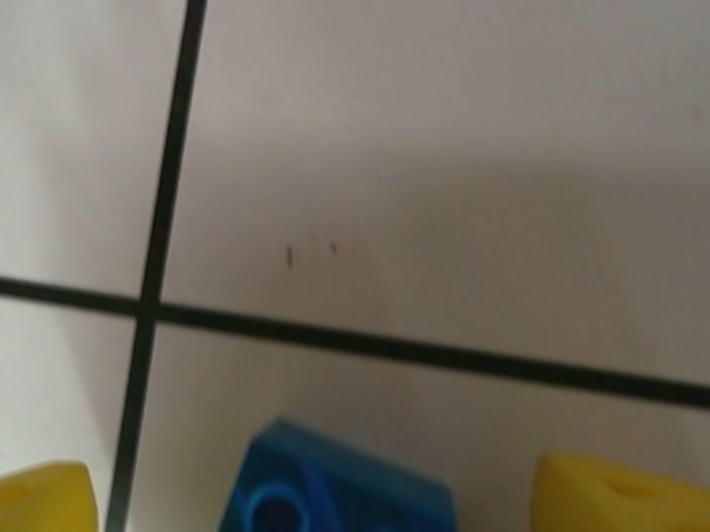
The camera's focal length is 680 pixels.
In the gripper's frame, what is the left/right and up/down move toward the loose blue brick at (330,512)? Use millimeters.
Right by 3 millimetres, down by 4 millimetres
